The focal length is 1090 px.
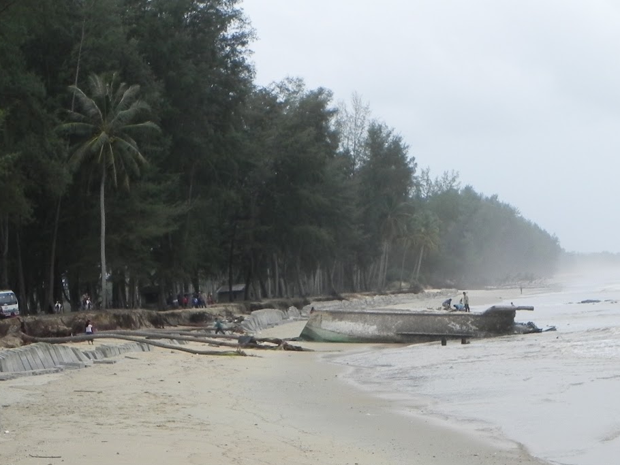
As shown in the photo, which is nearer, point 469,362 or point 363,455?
point 363,455

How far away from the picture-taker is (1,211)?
40.7 m

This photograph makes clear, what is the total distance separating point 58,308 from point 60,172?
1234 centimetres

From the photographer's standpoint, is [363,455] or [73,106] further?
[73,106]

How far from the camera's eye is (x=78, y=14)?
156 ft

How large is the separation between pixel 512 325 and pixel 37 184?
20.0 meters

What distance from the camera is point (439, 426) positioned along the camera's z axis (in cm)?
1747

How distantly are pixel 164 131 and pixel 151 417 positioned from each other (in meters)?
42.8

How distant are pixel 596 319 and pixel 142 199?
79.2ft

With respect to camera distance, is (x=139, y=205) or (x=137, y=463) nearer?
(x=137, y=463)

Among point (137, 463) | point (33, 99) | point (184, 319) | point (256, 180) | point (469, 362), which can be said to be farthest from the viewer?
point (256, 180)

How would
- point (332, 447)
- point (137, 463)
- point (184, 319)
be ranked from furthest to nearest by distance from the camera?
point (184, 319) > point (332, 447) > point (137, 463)

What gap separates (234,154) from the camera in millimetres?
65100

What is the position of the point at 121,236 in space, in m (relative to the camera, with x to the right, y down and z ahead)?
(-9.29, 0.19, 53.09)

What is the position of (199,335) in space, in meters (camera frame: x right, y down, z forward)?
(-4.08, 3.82, 39.74)

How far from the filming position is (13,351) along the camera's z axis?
89.3 ft

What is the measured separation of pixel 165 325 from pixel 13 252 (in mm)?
10199

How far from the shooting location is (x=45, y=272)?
186ft

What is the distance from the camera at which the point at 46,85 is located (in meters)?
50.2

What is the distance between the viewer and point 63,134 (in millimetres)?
49389

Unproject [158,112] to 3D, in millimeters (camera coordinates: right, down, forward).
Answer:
(-7806, -6177, 55734)

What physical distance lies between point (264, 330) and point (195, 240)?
7898mm

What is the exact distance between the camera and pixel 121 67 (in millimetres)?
53436
